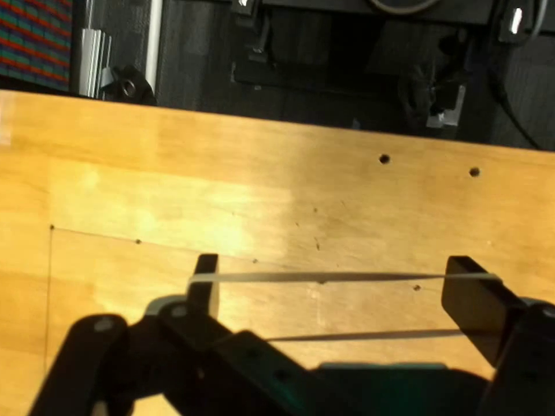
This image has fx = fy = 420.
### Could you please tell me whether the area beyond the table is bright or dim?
The area beyond the table is dim, with mostly dark shapes.

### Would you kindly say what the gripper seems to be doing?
The gripper seems to be holding a band stretched between its two fingers above the table.

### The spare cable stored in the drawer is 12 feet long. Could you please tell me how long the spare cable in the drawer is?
The spare cable in the drawer is 12 feet long.

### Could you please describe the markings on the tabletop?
The tabletop has light wood grain with a few small dark holes or spots and thin dark lines.

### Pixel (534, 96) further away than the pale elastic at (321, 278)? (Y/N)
Y

